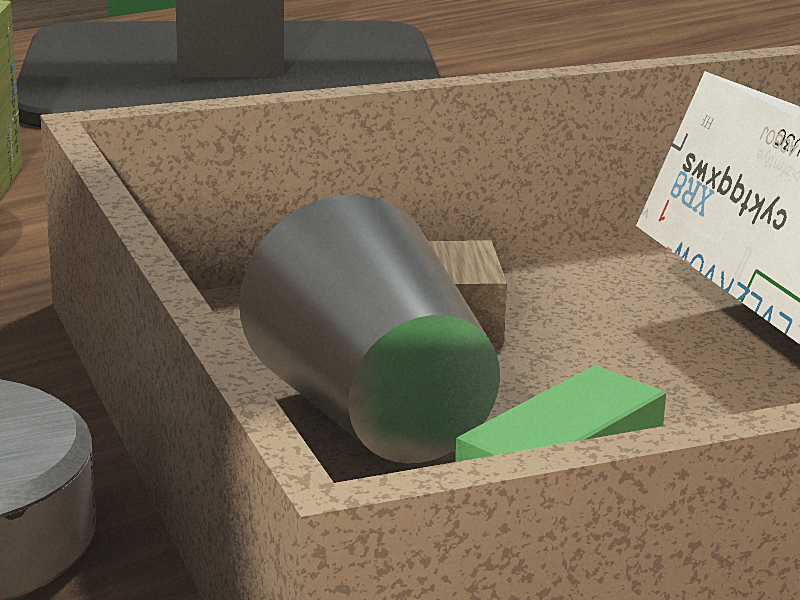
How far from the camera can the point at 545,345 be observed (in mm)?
636

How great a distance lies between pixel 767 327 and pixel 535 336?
8.8cm

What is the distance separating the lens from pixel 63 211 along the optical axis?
0.62 meters

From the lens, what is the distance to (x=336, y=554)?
15.35 inches

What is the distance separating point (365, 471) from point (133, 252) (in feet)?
0.33

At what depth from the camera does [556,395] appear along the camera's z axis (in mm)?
513

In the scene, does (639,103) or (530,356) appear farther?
(639,103)

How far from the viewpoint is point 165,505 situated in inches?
20.38

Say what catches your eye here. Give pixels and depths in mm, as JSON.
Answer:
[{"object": "monitor", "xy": [210, 58], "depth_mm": 908}]

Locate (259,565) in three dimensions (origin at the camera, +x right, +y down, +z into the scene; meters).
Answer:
(-0.034, 0.064, 0.422)

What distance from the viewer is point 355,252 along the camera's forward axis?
21.44 inches

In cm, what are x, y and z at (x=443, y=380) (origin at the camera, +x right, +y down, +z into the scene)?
(1.3, 2.4, 52.4)

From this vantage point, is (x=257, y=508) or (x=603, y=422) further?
(x=603, y=422)

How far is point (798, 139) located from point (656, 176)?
15.4 cm

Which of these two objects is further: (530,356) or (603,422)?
(530,356)

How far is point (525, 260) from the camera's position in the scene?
0.71m

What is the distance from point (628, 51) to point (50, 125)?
1.538 ft

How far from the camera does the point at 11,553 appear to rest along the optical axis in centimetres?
47.2
